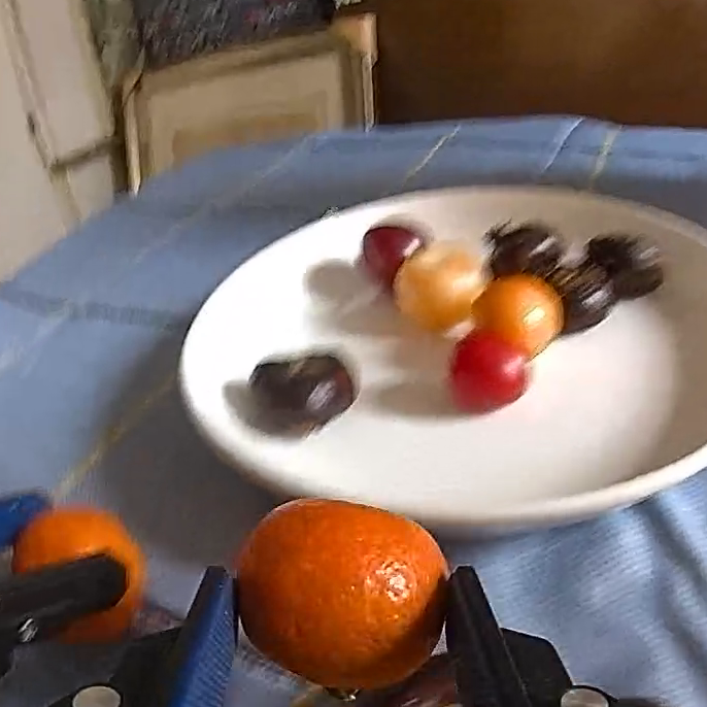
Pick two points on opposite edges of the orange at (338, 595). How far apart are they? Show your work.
Actual size ~ 3.6 cm
Edge pixels: (332, 687), (346, 502)
Apparent size = sqrt((346 - 332)**2 + (687 - 502)**2) = 186 px
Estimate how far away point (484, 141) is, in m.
0.546
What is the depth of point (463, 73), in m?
1.051
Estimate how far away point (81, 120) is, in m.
1.325
